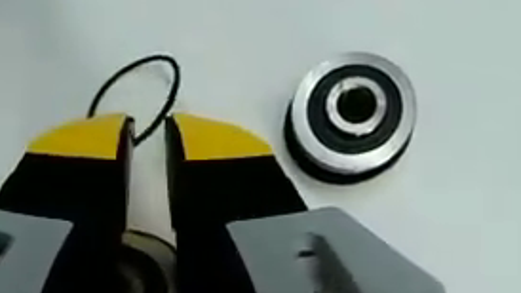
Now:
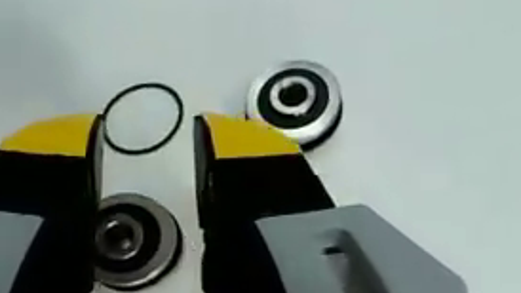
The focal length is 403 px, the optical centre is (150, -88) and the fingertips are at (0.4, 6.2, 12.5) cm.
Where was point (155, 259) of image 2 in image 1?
out of view
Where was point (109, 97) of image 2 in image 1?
[114, 68]
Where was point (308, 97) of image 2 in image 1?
[378, 111]
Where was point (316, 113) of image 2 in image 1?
[386, 133]
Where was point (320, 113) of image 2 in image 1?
[390, 133]
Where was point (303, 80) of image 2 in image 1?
[370, 84]
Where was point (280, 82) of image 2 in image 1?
[339, 84]
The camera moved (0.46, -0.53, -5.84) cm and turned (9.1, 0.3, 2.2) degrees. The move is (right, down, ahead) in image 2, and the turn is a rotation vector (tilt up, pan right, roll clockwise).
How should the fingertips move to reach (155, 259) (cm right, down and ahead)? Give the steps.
Same point in image 1: out of view, so can't triangulate
Depth by eye ≈ 10.5 cm
Right of the camera ≈ 0.2 cm
Down from the camera ≈ 12.4 cm
Offset = (right, down, depth) - fingertips = (0.2, 12.4, 10.5) - (0.4, 6.2, 12.5) = (-0.2, 6.2, -2.0) cm
Between the fingers? no
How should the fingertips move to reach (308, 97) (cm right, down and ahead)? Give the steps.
Same point in image 1: (378, 111)
Lens distortion: too large to triangulate
Depth by eye ≈ 14.5 cm
Right of the camera ≈ 6.5 cm
Down from the camera ≈ 7.6 cm
Offset = (right, down, depth) - fingertips = (6.5, 7.6, 14.5) - (0.4, 6.2, 12.5) = (6.1, 1.4, 2.0) cm
Between the fingers? no
